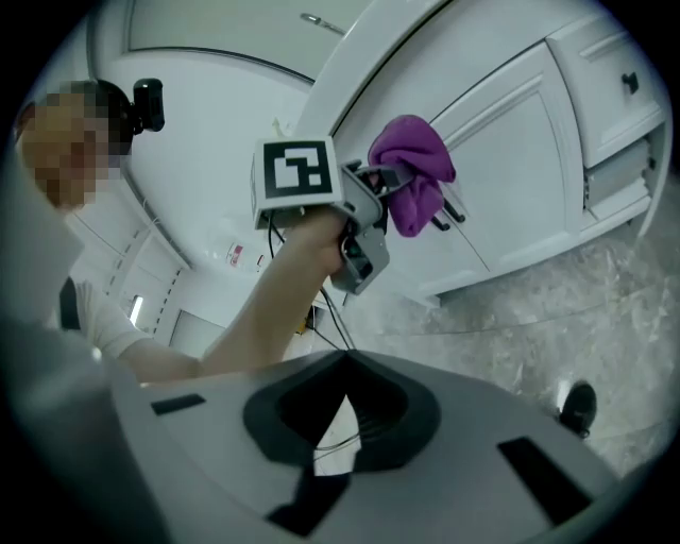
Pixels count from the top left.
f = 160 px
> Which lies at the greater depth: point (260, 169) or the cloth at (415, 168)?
The more distant is the cloth at (415, 168).
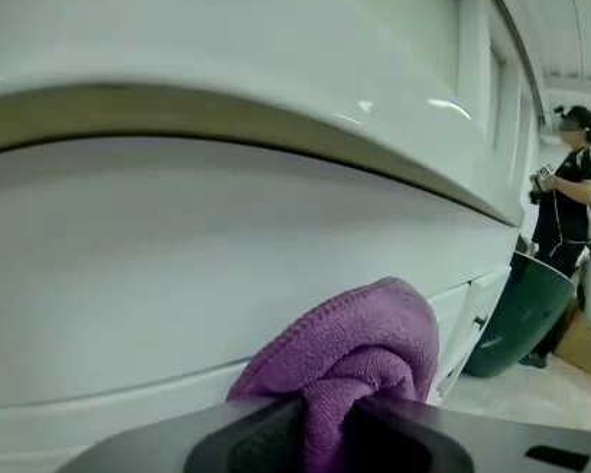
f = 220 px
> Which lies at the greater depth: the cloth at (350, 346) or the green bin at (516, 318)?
The more distant is the green bin.
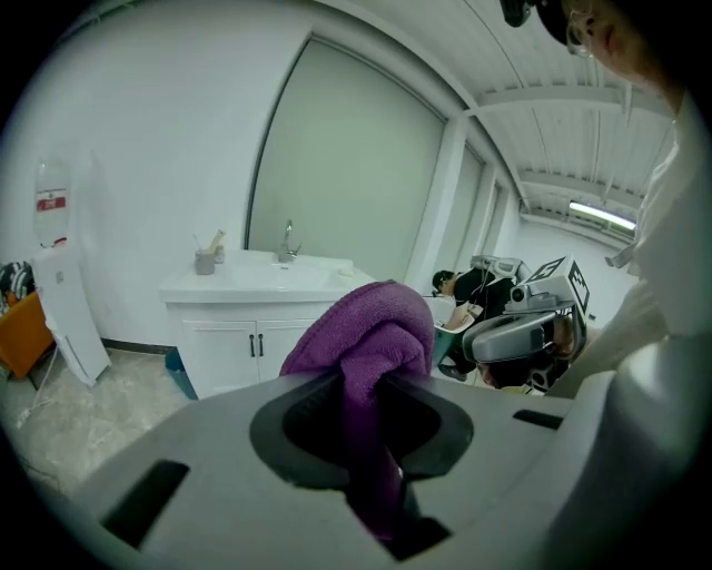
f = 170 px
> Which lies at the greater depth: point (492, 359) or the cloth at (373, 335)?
The more distant is point (492, 359).
